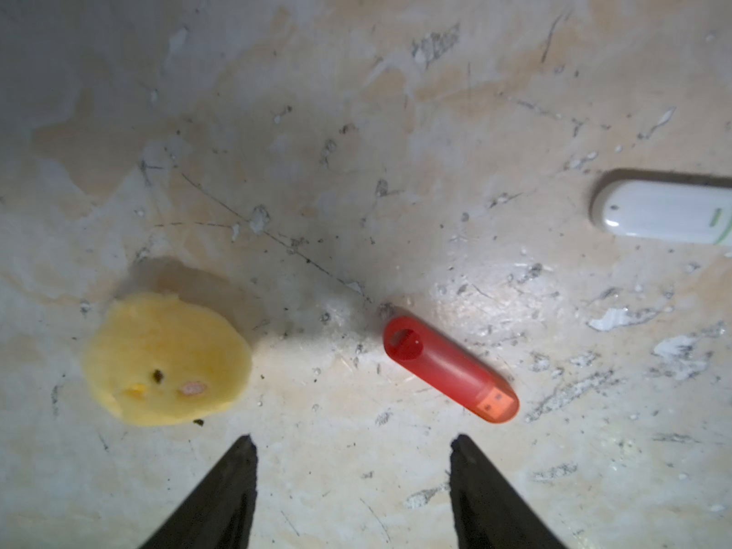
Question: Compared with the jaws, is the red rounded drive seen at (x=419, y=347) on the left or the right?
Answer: right

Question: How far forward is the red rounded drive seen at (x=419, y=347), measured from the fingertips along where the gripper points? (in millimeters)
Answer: about 32 mm

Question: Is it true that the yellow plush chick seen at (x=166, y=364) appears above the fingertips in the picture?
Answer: yes

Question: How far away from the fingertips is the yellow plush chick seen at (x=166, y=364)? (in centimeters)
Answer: about 7 cm

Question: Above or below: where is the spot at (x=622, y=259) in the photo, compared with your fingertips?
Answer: above

